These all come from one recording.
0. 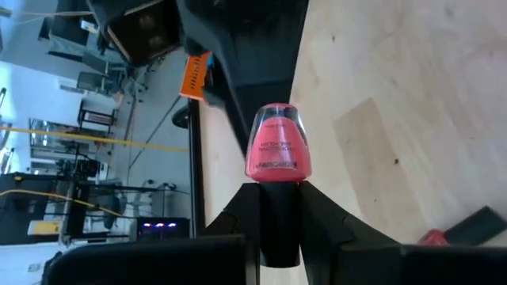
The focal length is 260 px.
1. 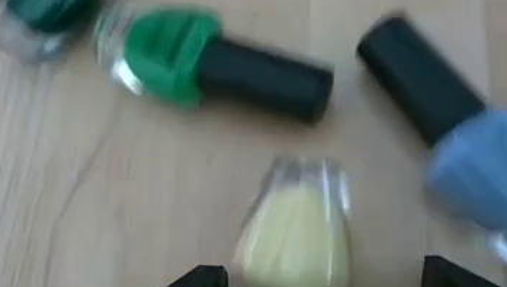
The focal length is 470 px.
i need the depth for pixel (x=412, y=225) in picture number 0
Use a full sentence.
Seen from the camera, pixel (x=412, y=225) in picture number 0 lies at a depth of 19 cm.
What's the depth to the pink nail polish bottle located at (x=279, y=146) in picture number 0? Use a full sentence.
The camera sees the pink nail polish bottle located at (x=279, y=146) in picture number 0 at a depth of 9 cm.
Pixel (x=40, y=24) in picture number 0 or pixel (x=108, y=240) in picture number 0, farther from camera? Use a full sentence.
For pixel (x=40, y=24) in picture number 0 versus pixel (x=108, y=240) in picture number 0, the deeper object is pixel (x=40, y=24) in picture number 0.
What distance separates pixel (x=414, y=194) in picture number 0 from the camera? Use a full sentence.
The distance from the camera to pixel (x=414, y=194) in picture number 0 is 20 cm.
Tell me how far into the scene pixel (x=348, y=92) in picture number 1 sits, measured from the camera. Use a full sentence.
From the lens, pixel (x=348, y=92) in picture number 1 is about 11 cm away.
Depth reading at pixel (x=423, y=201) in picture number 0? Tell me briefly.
The depth of pixel (x=423, y=201) in picture number 0 is 19 cm.
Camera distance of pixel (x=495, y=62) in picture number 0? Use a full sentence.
The distance from the camera to pixel (x=495, y=62) in picture number 0 comes out to 17 cm.
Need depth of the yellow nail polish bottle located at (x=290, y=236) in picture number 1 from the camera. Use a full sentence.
The depth of the yellow nail polish bottle located at (x=290, y=236) in picture number 1 is 9 cm.
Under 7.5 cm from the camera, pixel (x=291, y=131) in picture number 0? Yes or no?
no
